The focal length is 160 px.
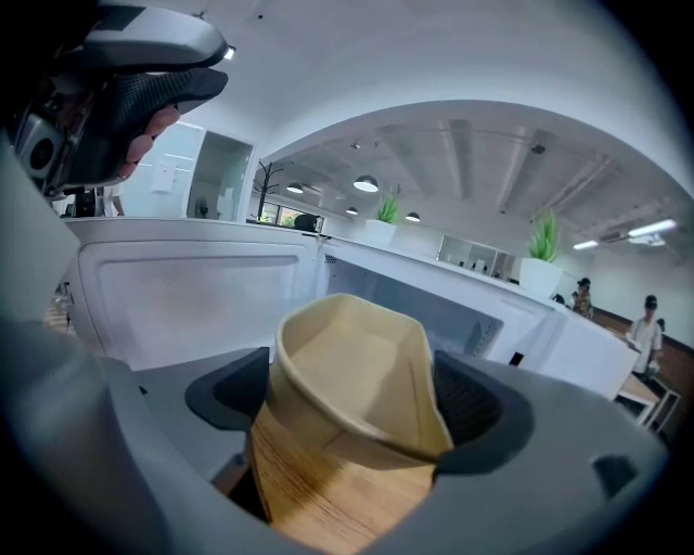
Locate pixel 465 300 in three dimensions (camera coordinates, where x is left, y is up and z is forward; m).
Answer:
(-0.138, -0.031, 0.169)

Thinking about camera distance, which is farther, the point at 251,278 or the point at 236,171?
the point at 236,171

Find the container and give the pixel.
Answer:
(352, 369)

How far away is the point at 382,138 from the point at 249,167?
290.5 cm

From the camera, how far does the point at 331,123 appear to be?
1362 mm

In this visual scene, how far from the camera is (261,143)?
2.333m

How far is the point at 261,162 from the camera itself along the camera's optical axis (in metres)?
2.537

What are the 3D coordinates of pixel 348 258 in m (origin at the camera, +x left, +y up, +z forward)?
(0.000, 0.026, 0.259)

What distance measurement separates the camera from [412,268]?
0.204 metres

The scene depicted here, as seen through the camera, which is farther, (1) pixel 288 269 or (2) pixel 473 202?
(2) pixel 473 202

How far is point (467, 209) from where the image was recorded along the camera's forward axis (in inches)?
198.26

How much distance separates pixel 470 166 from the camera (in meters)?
3.134

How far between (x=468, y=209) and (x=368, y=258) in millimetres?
6911

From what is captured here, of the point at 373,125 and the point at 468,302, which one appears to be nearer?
the point at 468,302

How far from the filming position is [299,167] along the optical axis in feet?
17.196

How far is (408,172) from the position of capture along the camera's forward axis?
174.62 inches

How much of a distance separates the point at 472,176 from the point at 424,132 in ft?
6.716

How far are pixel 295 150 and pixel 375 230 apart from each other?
2.542 meters
